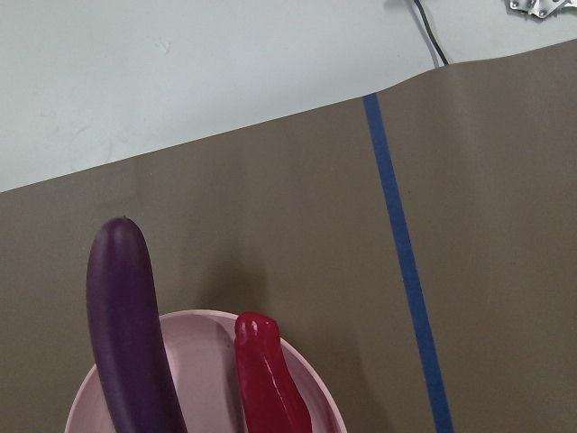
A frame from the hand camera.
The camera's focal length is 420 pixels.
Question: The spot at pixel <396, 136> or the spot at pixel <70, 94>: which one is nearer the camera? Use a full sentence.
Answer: Of the spot at pixel <70, 94> and the spot at pixel <396, 136>, the one nearer the lens is the spot at pixel <396, 136>.

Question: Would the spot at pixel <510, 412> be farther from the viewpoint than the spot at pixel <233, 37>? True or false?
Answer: false

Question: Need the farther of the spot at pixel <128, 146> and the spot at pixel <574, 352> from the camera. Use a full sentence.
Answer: Between the spot at pixel <128, 146> and the spot at pixel <574, 352>, the object deeper in the scene is the spot at pixel <128, 146>.

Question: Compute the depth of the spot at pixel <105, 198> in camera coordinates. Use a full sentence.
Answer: Judging by eye, the spot at pixel <105, 198> is 346mm from the camera.

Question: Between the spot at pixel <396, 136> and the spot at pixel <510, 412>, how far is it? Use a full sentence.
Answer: As the crow flies, the spot at pixel <510, 412> to the spot at pixel <396, 136> is 188mm.

